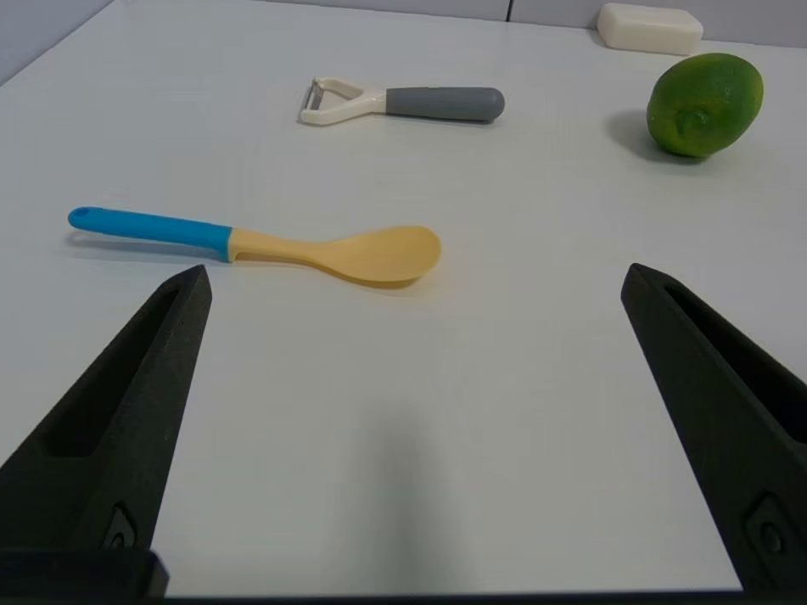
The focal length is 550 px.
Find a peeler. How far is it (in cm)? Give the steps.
Location: (436, 103)
Opposite edges: (303, 101), (504, 101)
Apparent span = 504 − 303 = 201 px
Real span ≈ 14.4 cm
Depth = focal length × real span / apparent span = 550 × 14.4 / 201 = 39.4 cm
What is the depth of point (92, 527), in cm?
6.7
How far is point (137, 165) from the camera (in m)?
0.328
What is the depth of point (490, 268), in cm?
28.1
